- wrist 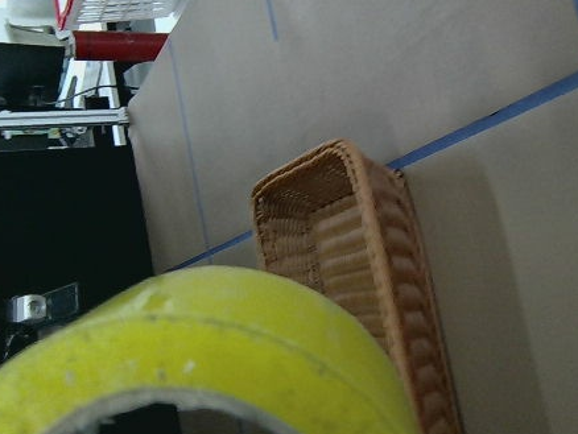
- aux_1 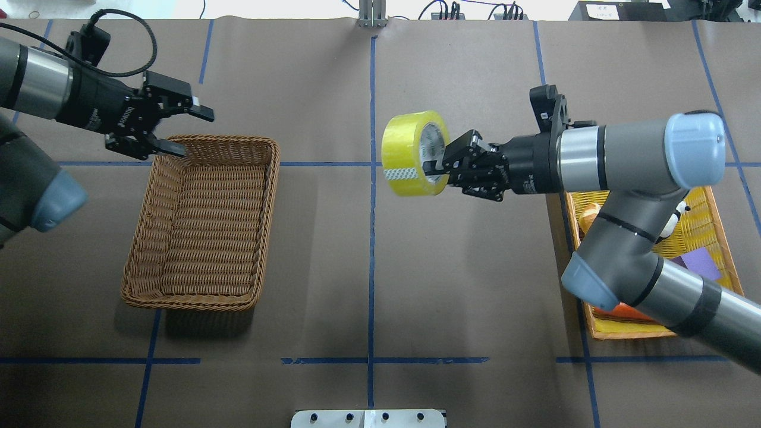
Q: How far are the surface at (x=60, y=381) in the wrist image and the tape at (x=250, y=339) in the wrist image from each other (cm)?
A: 3.1cm.
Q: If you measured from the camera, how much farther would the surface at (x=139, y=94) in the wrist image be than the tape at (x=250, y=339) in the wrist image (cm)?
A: 126.2cm.
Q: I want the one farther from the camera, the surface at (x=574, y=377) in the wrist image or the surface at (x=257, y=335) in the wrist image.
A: The surface at (x=574, y=377) in the wrist image.
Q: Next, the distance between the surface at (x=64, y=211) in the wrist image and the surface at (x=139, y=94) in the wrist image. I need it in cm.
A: 30.9cm.
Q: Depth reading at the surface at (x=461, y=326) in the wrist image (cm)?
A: 50.5cm.
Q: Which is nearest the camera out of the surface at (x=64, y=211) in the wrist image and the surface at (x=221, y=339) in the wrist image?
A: The surface at (x=221, y=339) in the wrist image.
